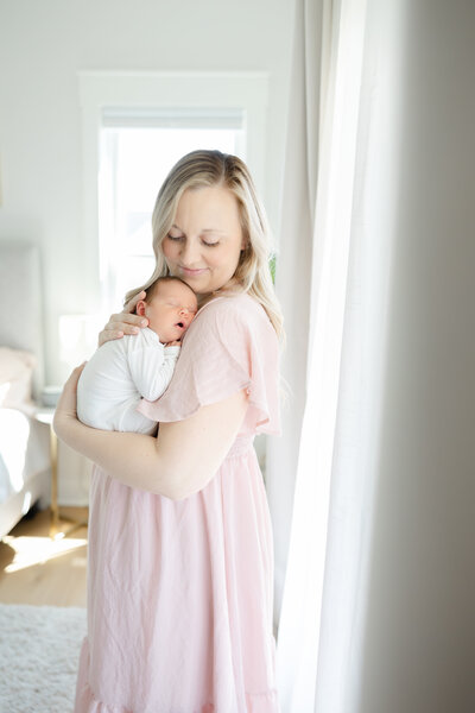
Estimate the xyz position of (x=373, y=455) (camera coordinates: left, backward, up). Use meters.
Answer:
(-0.21, -0.81, -0.15)

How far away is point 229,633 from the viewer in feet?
3.33

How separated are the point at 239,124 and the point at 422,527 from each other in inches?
116

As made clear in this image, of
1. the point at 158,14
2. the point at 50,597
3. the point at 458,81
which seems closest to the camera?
the point at 458,81

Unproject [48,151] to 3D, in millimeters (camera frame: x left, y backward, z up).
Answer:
(1113, -3156, 1204)

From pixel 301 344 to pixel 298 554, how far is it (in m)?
0.74

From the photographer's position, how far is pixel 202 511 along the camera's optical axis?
1.01m

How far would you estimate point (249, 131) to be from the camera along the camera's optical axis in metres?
3.09

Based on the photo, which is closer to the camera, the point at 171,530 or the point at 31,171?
the point at 171,530

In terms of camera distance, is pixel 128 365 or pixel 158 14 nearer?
pixel 128 365

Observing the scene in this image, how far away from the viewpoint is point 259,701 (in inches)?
42.9

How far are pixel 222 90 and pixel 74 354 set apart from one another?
1.72m

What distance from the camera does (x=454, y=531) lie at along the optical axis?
1.82ft

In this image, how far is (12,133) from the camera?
314 cm

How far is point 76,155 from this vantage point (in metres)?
3.15

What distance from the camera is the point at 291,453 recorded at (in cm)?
211

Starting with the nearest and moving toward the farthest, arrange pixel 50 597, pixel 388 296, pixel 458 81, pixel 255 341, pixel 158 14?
pixel 458 81 → pixel 388 296 → pixel 255 341 → pixel 50 597 → pixel 158 14

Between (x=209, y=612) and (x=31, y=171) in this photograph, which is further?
(x=31, y=171)

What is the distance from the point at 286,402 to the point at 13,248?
6.72 ft

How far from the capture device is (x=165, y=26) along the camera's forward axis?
3020mm

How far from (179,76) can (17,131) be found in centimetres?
100

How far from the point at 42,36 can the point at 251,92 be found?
123 cm

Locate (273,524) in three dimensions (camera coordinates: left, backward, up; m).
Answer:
(-0.15, -2.25, -0.70)
